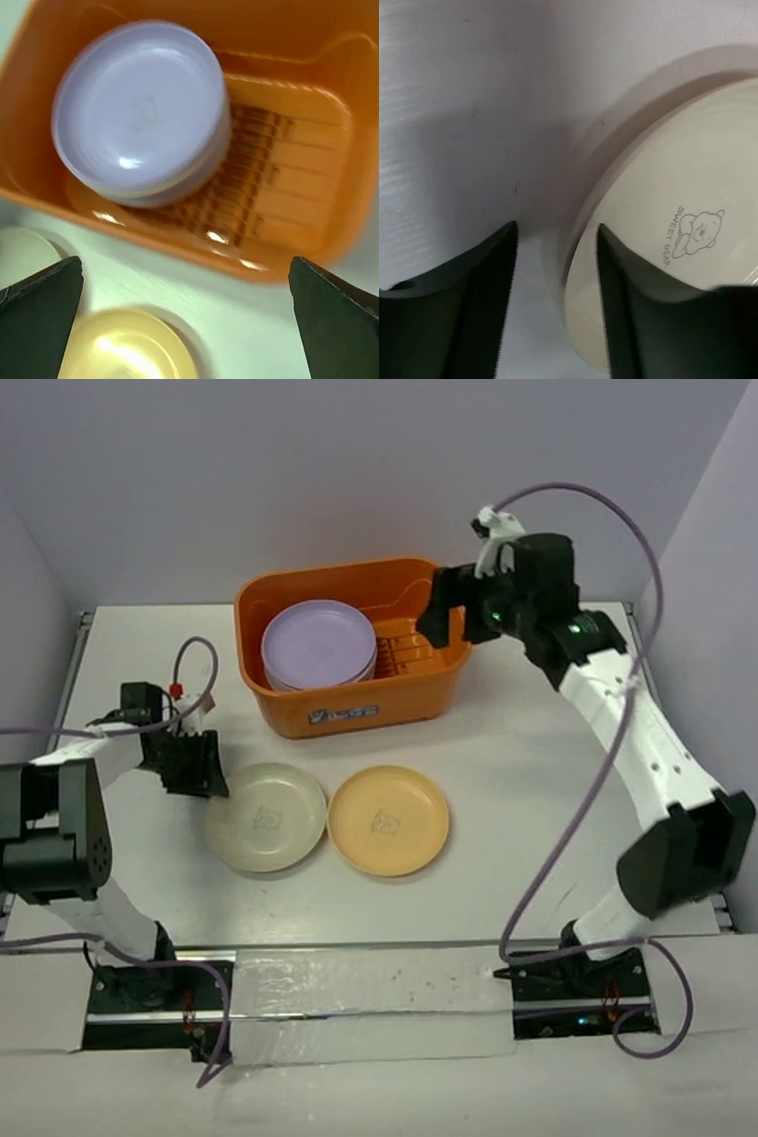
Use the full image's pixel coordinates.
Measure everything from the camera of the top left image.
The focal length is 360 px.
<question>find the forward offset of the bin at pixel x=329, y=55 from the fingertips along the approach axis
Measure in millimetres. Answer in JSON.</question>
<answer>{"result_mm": 284}</answer>
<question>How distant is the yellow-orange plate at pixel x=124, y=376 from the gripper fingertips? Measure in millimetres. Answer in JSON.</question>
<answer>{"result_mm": 339}</answer>
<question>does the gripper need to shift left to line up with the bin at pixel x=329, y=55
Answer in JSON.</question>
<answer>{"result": false}</answer>
